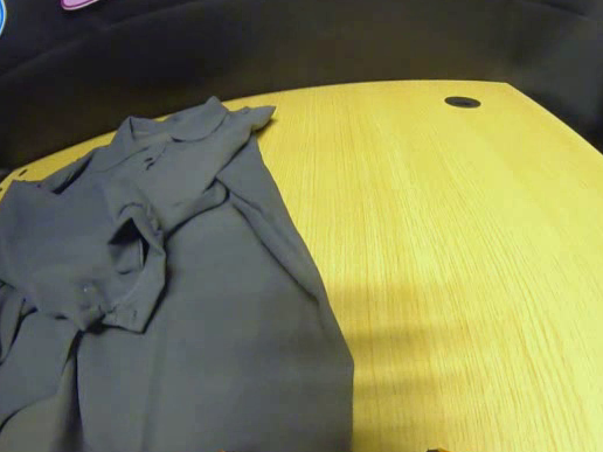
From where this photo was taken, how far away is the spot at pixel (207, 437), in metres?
0.173
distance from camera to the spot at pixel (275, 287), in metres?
0.259
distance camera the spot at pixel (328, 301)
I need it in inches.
9.5
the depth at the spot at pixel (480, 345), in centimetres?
19.6
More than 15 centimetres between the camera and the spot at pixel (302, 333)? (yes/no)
Yes.
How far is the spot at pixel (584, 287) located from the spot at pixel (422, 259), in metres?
0.129
